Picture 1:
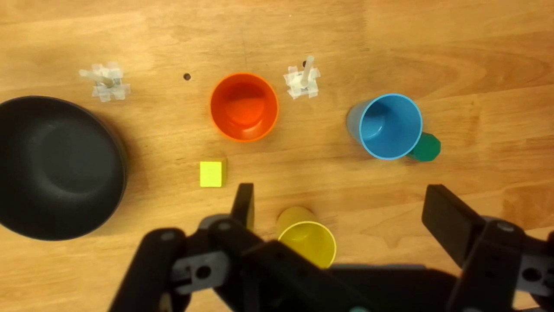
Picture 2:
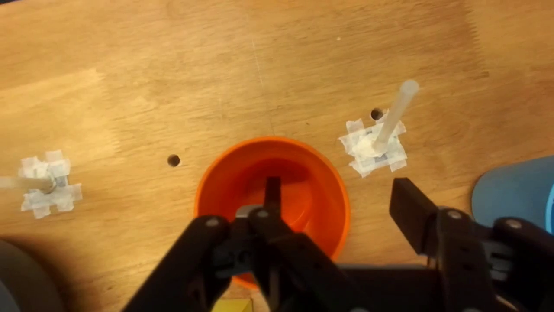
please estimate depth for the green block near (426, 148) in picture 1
Approximately 433 millimeters.
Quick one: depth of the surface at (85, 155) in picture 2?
247 millimeters, roughly.
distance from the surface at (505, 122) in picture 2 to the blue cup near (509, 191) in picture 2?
76 millimeters
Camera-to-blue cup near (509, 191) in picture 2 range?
The camera is 192 millimeters from the blue cup near (509, 191) in picture 2.
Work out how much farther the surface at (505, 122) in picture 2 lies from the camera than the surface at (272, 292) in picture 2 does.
It's 134 millimeters farther away.
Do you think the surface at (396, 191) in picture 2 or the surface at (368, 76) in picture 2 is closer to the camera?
The surface at (396, 191) in picture 2, it seems.
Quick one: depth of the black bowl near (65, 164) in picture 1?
I'd estimate 424 millimeters.
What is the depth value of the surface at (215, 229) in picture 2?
Maybe 111 millimeters.
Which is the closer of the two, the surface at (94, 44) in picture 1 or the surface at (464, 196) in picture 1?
Closer: the surface at (94, 44) in picture 1
